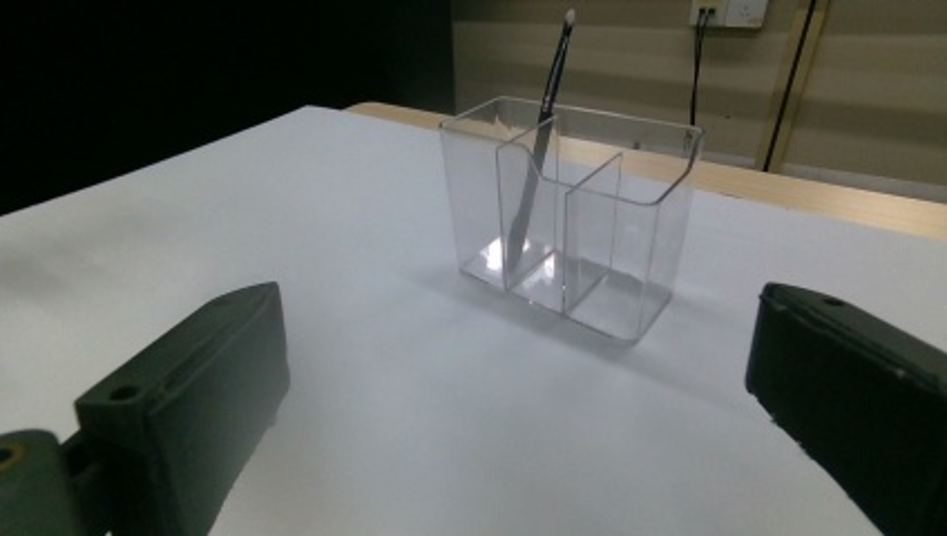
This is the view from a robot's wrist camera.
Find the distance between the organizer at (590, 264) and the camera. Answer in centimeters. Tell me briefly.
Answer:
The estimated depth of the organizer at (590, 264) from the camera is 24.6cm.
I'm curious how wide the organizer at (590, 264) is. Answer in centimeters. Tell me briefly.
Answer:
The true width of the organizer at (590, 264) is 13.3cm.
